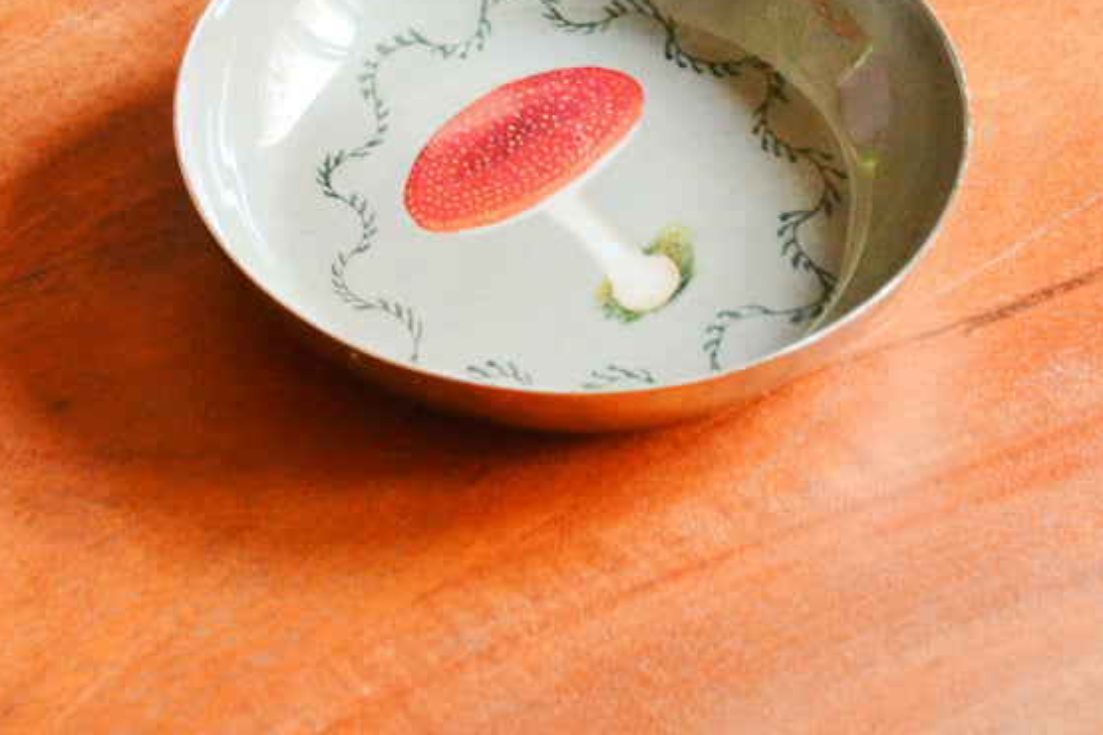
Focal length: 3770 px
Less than 60 inches from the camera: is that where the shallow round dish at (x=569, y=134) is? Yes or no?
=> Yes
Less than 34 inches from the camera: is that where the surface at (x=84, y=291) is? Yes or no?
=> Yes
Less than 11 inches from the camera: is that where the surface at (x=38, y=328) is? Yes or no?
=> No
Less than 30 inches from the camera: is that where the surface at (x=378, y=207) is? Yes or no?
=> Yes
Less than 10 inches from the camera: is that where the surface at (x=899, y=22) is? Yes or no?
=> No
need distance the shallow round dish at (x=569, y=134) to the surface at (x=378, y=207)
(in inches)
=> Approx. 1.3 inches
how far is the surface at (x=38, y=328) from the surface at (x=84, y=291) in real life
(in inches)
=> Approx. 0.4 inches
